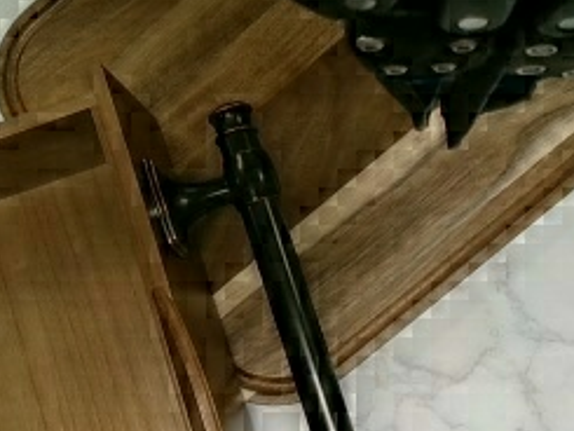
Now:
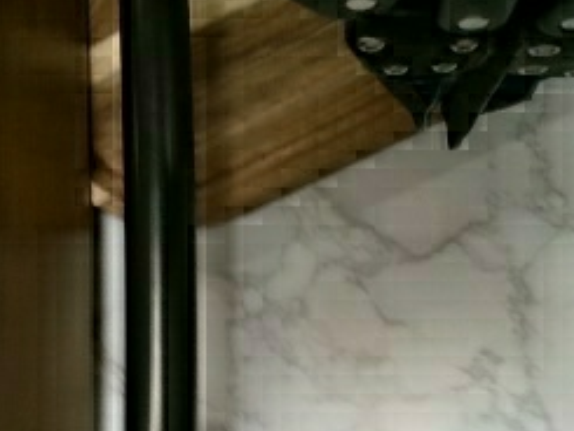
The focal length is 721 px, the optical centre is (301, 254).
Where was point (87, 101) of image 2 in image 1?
[223, 333]
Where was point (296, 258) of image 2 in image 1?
[382, 400]
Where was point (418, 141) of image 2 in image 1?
[439, 307]
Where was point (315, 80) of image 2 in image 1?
[367, 287]
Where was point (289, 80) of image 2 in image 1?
[351, 291]
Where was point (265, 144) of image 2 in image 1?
[347, 335]
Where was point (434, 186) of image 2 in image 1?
[457, 332]
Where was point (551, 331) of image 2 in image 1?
[554, 406]
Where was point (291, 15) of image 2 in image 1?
[341, 249]
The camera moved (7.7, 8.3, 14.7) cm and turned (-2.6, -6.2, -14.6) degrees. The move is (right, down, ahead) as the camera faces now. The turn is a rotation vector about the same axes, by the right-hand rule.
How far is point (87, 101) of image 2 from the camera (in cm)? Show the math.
In image 1: (223, 333)
Lens distortion: small
Without the rotation = (223, 333) rotated by (2.6, 6.2, 14.6) degrees = (288, 288)
Disparity in x = 288 - 87 = 201 px
Pixels from centre = 288 - 301 = -13 px
Depth = (focal length * move right - pixels from centre * move ahead) / disparity = (721 * 7.7 - (-13) * 14.7) / 201 = (5551.7 - (-191.1)) / 201 = 5742.8 / 201 = 28.6 cm
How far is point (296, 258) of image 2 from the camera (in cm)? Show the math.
In image 1: (382, 400)
Lens distortion: small
Without the rotation = (382, 400) rotated by (2.6, 6.2, 14.6) degrees = (424, 394)
Disparity in y = 394 - 258 = 136 px
Pixels from centre = 394 - 254 = 140 px
Depth = (focal length * move down - pixels from centre * move ahead) / disparity = (721 * 8.3 - 140 * 14.7) / 136 = (5984.3 - 2058) / 136 = 3926.3 / 136 = 28.9 cm
